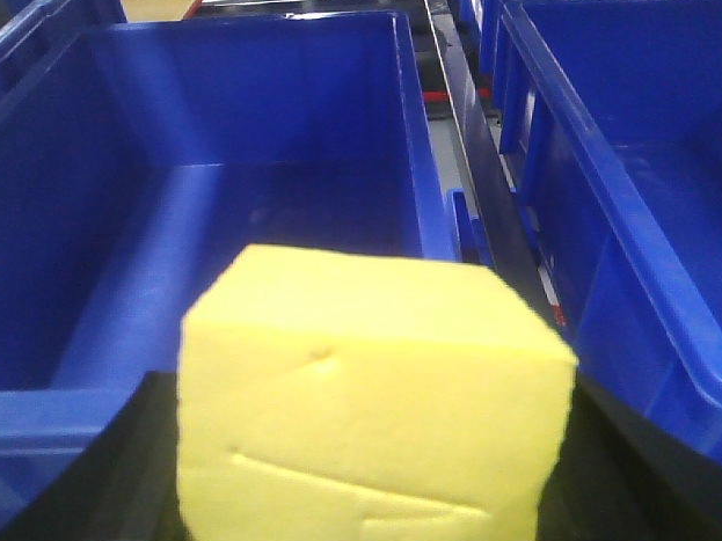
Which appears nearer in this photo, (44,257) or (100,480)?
(100,480)

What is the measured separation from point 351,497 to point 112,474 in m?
0.033

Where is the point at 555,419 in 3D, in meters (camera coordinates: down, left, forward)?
(0.020, -0.027, 0.080)

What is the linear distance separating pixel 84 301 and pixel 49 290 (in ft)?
0.096

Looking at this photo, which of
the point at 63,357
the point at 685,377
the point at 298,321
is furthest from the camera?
the point at 63,357

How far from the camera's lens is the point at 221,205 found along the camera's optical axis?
0.615 meters

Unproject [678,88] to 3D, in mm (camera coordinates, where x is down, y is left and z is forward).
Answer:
(-196, -341, 616)

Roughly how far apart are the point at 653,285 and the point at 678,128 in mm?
441

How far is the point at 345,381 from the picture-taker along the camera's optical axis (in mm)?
74

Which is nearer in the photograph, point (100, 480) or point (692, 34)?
point (100, 480)

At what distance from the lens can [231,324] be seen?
0.242ft

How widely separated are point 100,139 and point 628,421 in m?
0.623

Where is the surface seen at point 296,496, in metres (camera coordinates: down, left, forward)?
(0.032, 0.009, 0.082)

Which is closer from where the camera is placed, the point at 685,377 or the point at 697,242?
the point at 685,377

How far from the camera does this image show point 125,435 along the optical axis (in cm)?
8.7

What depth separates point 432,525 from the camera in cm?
8.3

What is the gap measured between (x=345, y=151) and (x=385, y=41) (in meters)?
0.121

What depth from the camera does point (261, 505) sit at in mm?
83

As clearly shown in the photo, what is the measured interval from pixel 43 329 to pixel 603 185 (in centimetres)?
43.6

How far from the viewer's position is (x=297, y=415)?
0.076 meters

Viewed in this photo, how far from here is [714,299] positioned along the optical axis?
20.16 inches

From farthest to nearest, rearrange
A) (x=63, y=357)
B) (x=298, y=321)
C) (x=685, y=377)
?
1. (x=63, y=357)
2. (x=685, y=377)
3. (x=298, y=321)

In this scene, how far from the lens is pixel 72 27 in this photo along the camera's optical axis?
25.79 inches
